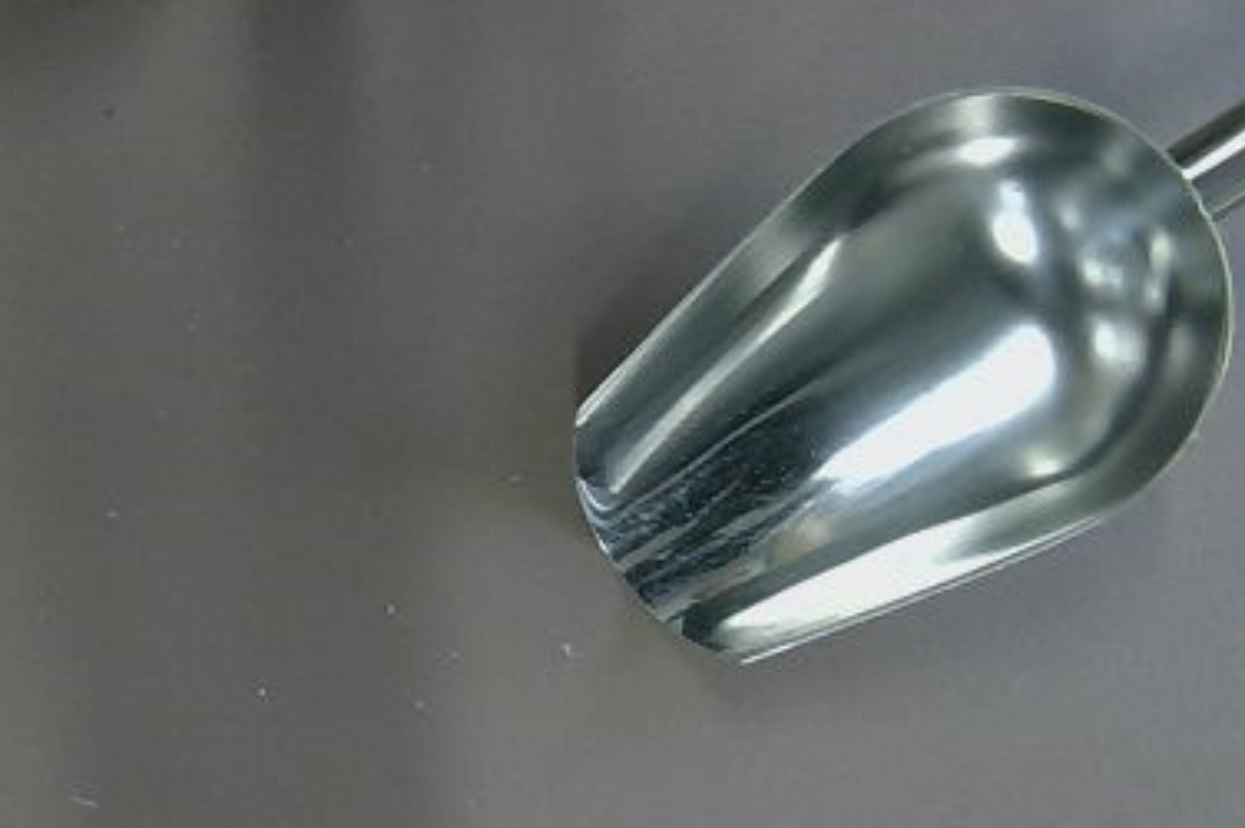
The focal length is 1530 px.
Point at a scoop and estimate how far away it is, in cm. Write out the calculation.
Position in the image: (922, 379)
Endpoints: (991, 93), (1221, 375)
Apparent size = √((1221 − 991)² + (375 − 93)²) = 364 px
Physical size ≈ 7.6 cm
Depth = focal length × physical size ÷ apparent size = 1530 × 7.6 ÷ 364 = 31.9 cm
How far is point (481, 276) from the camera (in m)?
0.37
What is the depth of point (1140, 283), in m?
0.33
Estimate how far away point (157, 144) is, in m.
0.37
